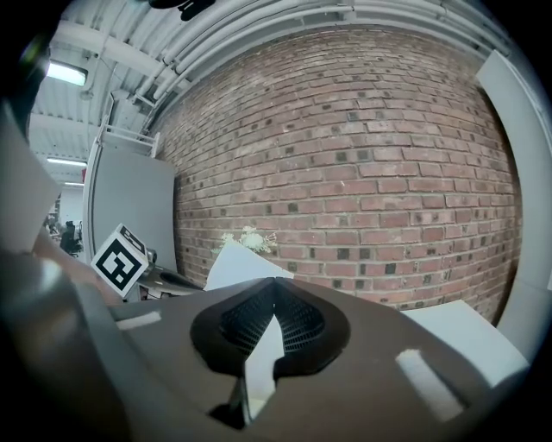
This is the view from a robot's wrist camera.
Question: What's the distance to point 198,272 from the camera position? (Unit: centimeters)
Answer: 74.0

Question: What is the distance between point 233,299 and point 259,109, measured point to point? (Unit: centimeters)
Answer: 79.1

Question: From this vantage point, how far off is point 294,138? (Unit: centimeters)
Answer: 49.7

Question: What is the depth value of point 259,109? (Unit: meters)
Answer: 0.565

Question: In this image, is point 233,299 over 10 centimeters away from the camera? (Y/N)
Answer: N

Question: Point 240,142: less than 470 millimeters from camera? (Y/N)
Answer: N

